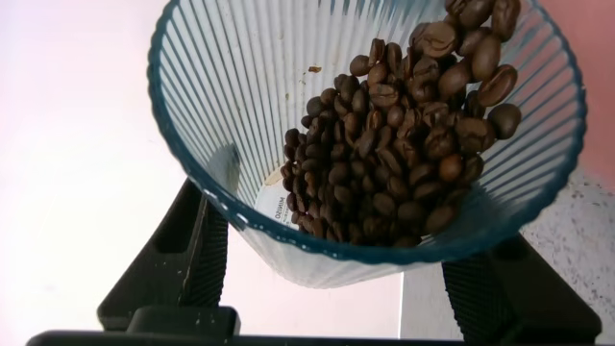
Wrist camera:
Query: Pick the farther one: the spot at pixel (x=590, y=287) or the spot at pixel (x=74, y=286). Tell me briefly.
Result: The spot at pixel (x=74, y=286) is further.
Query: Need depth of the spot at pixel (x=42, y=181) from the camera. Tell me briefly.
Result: Close to 40.1 cm.
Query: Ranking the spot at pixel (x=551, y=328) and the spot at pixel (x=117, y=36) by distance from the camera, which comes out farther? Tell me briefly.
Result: Looks like the spot at pixel (x=117, y=36).
